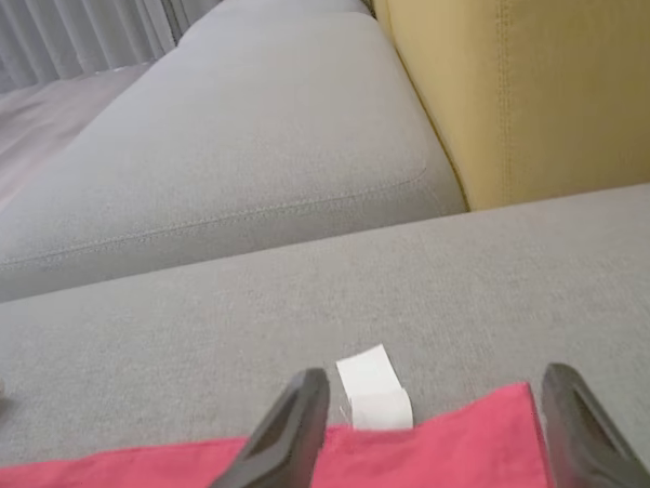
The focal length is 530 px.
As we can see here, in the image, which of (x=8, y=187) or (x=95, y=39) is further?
(x=95, y=39)

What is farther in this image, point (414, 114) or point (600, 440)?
point (414, 114)

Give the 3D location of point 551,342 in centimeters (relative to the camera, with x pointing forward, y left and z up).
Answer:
(24.5, -11.0, -4.7)

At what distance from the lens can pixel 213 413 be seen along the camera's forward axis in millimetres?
257

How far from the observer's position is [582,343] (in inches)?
9.40

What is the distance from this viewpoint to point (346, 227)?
1.891 ft

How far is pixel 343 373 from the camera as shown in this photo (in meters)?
0.26

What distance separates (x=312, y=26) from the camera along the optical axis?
4.296ft

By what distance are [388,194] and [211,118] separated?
0.30 meters

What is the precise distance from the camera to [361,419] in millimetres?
223

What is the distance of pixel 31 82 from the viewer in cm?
378.6

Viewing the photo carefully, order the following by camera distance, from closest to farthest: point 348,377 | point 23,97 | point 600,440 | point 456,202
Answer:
point 600,440, point 348,377, point 456,202, point 23,97

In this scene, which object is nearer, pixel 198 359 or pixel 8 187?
pixel 198 359

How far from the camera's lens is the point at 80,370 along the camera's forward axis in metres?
0.32

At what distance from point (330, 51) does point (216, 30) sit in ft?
1.92

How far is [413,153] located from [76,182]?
15.38 inches

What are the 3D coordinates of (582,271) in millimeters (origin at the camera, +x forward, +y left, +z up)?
(293, -149, -14)

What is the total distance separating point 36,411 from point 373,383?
7.11 inches

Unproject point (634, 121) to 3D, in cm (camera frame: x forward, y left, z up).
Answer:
(46.4, -27.7, 11.4)

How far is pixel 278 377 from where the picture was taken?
0.27m

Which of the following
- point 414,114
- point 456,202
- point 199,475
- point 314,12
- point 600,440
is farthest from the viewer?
point 314,12

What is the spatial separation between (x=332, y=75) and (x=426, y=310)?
2.220 ft

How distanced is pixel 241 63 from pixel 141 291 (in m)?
0.75
